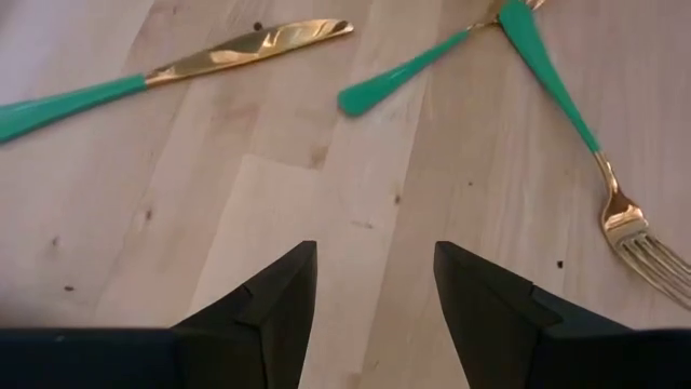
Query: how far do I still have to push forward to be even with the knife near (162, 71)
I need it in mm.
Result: Roughly 134 millimetres.
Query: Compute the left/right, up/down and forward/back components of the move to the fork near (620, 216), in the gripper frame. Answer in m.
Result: Right: 0.144 metres / down: 0.022 metres / forward: 0.085 metres.
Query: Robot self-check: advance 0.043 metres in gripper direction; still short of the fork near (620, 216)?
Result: Yep.
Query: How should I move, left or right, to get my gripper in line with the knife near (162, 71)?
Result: Left.
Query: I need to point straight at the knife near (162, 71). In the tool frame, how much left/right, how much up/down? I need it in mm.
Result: Left: 127 millimetres / up: 55 millimetres.
